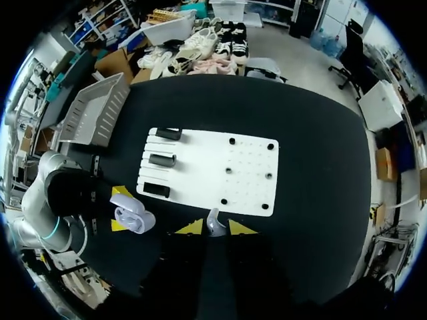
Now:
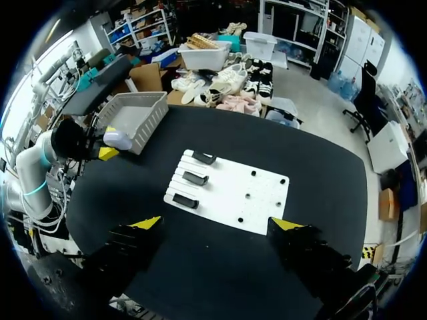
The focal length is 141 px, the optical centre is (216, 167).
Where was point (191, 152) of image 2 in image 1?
[155, 129]
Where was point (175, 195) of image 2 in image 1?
[145, 183]
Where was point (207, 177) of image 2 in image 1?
[174, 156]
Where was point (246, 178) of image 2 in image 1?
[224, 148]
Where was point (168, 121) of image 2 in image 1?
[130, 102]
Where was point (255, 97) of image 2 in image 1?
[230, 58]
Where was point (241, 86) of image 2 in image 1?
[212, 49]
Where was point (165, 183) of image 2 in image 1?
[135, 172]
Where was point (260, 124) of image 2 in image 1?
[236, 83]
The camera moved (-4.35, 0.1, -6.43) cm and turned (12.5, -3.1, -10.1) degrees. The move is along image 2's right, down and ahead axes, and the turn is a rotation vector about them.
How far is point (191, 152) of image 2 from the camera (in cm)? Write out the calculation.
In image 1: (155, 129)
Lens distortion: too large to triangulate
Depth ≈ 39.3 cm
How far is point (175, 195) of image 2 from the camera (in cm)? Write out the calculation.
In image 1: (145, 183)
Lens distortion: too large to triangulate
Depth ≈ 32.0 cm
